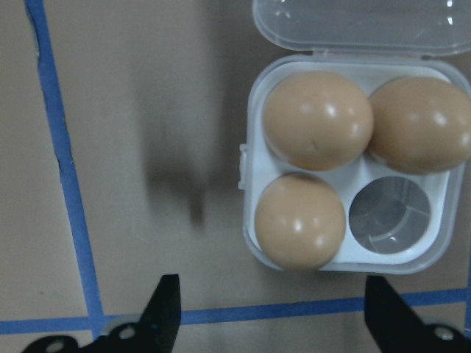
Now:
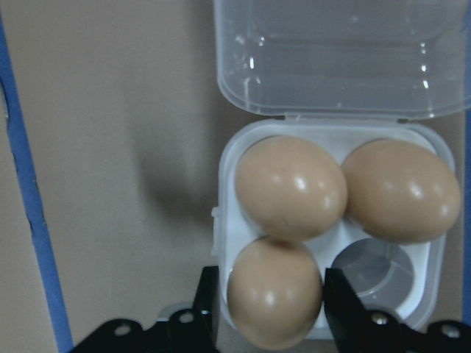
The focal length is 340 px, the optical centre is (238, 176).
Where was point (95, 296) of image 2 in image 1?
[119, 234]
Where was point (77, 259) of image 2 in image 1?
[103, 198]
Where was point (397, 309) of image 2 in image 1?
[411, 248]
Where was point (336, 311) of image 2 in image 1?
on the gripper
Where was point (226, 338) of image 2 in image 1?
[243, 279]
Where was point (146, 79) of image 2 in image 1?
[174, 20]
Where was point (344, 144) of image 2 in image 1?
[369, 81]
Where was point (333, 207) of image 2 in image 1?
[361, 135]
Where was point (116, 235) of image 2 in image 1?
[141, 176]
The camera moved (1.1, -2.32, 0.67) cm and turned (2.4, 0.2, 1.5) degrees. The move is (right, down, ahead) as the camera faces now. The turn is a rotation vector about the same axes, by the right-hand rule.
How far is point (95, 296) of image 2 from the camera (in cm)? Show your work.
Same point in image 1: (119, 234)
Lens distortion: small
With the camera's turn undone = (119, 234) rotated by (-2.4, -0.2, -1.5) degrees = (118, 252)
Disparity in y = 252 - 296 = -44 px
Pixels from centre = 252 - 176 = 76 px
Depth = (focal length * move down - pixels from centre * move ahead) / disparity = (340 * (-2.32) - 76 * 0.67) / (-44) = (-788.8 - 50.92) / (-44) = -839.72 / (-44) = 19.1 cm
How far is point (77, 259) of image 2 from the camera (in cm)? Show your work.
Same point in image 1: (103, 198)
Lens distortion: small
With the camera's turn undone = (103, 198) rotated by (-2.4, -0.2, -1.5) degrees = (102, 216)
Disparity in y = 216 - 259 = -43 px
Pixels from centre = 216 - 176 = 40 px
Depth = (focal length * move down - pixels from centre * move ahead) / disparity = (340 * (-2.32) - 40 * 0.67) / (-43) = (-788.8 - 26.8) / (-43) = -815.6 / (-43) = 19.0 cm
